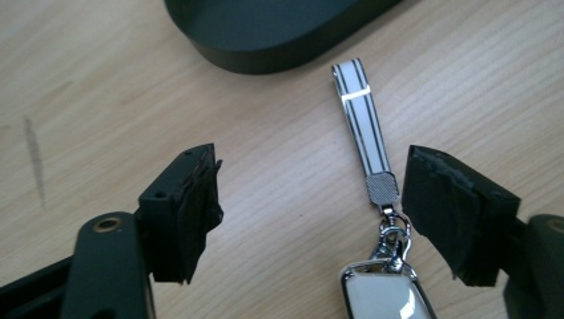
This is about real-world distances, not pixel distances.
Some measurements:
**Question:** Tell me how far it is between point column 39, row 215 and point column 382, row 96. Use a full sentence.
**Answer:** The straight-line distance between point column 39, row 215 and point column 382, row 96 is 26.8cm.

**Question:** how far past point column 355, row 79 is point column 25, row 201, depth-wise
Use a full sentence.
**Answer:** The distance from the camera to point column 25, row 201 exceeds that to point column 355, row 79 by 6.0cm.

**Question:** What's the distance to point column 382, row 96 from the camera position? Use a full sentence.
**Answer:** The estimated depth of point column 382, row 96 from the camera is 18.2cm.

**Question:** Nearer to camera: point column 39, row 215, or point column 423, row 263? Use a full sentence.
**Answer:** Looking at point column 39, row 215 and point column 423, row 263, what sits nearer the lens is point column 423, row 263.

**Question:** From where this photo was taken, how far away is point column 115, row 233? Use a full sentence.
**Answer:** Along the camera's viewing axis, point column 115, row 233 is 6.5cm out.

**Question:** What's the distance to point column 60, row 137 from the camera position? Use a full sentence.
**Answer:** Seen from the camera, point column 60, row 137 lies at a depth of 23.8cm.

